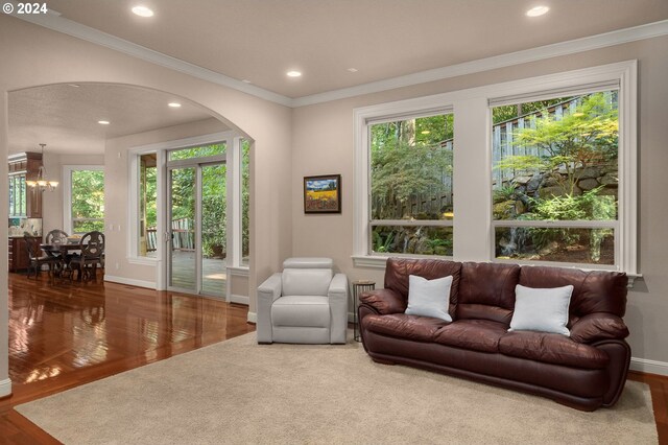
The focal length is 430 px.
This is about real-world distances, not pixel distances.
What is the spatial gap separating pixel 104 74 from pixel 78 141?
20.8 feet

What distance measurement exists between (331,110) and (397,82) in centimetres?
94

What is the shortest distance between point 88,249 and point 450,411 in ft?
27.1

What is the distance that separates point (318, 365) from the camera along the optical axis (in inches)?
150

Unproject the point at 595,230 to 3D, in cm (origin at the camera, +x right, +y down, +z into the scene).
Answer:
(242, 7, 395)

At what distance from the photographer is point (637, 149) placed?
362 centimetres

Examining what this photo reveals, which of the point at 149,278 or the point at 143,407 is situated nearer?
the point at 143,407

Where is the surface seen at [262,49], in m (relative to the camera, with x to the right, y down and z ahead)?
(-0.67, -1.63, 4.02)

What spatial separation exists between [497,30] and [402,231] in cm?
235

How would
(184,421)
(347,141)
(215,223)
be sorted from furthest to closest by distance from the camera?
(215,223) → (347,141) → (184,421)

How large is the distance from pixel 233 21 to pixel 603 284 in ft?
11.9

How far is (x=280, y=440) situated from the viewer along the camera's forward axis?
2.54 m

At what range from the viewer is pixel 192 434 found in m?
2.61

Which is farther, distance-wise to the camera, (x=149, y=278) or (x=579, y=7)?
(x=149, y=278)

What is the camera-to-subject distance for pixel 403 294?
434cm

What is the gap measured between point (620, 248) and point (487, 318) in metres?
1.29

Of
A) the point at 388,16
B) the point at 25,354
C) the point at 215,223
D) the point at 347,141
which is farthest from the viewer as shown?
the point at 215,223

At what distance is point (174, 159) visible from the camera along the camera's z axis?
762 centimetres

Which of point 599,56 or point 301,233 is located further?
point 301,233

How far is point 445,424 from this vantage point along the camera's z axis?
107 inches

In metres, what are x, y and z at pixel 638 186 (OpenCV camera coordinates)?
(2.59, -0.31, 3.62)

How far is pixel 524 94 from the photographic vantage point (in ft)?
13.8

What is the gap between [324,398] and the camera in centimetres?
312
